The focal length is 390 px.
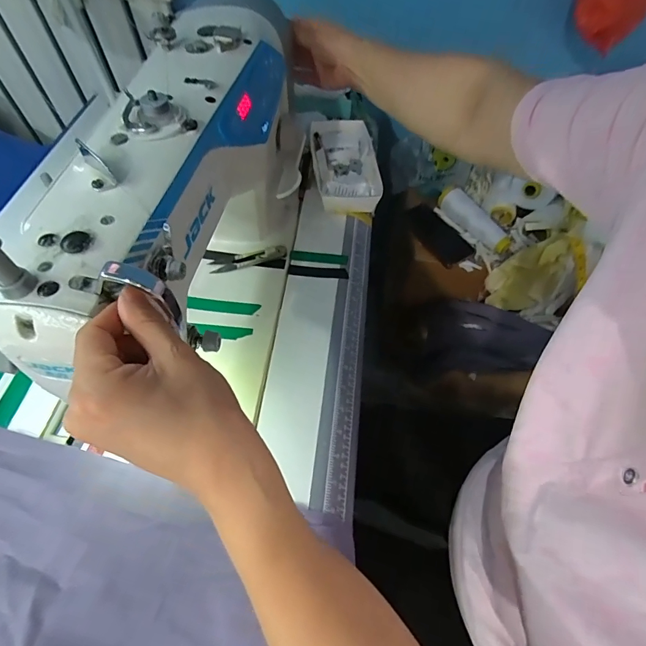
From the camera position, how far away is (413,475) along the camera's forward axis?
63.6cm

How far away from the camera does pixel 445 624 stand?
433 millimetres

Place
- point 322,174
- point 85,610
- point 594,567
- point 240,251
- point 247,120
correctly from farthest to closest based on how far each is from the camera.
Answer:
point 322,174 → point 240,251 → point 247,120 → point 85,610 → point 594,567

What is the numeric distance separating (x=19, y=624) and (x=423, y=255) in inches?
29.21

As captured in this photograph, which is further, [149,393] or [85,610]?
[85,610]

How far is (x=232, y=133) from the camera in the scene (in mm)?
357

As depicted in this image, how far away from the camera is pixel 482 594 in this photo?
393 millimetres

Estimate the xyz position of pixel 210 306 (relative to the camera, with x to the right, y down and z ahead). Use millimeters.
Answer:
(-138, -20, 485)

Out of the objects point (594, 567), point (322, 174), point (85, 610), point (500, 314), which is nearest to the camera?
point (594, 567)

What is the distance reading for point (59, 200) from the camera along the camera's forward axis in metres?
0.266

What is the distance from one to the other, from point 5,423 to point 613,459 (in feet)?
1.742

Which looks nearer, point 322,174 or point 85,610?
point 85,610

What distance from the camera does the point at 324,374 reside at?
43.1 centimetres

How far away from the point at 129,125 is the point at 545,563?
1.387 feet

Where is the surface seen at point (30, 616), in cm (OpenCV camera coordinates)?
(-22.8, 22.9, 30.1)

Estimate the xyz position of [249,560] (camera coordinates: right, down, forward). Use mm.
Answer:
(-37, 119, 196)

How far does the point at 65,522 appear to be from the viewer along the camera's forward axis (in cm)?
34.4

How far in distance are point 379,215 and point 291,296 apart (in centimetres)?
43.1

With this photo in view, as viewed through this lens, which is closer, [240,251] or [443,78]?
[443,78]

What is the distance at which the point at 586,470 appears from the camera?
0.885 feet

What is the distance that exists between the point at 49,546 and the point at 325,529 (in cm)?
23.8

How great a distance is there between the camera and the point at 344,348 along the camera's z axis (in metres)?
0.457

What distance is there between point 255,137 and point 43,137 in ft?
2.700
